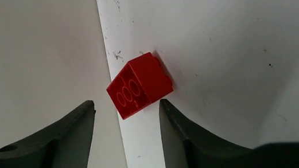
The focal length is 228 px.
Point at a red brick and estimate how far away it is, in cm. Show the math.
Location: (139, 85)
Edge pixels: (126, 63), (150, 104)
Apparent size = sqrt((150 - 126)**2 + (104 - 63)**2) = 48 px
True size ~ 3.2 cm
Distance from the camera = focal length * true size / apparent size = 228 * 3.2 / 48 = 15.2 cm
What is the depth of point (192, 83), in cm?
14.2
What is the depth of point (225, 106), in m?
0.127
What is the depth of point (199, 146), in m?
0.071
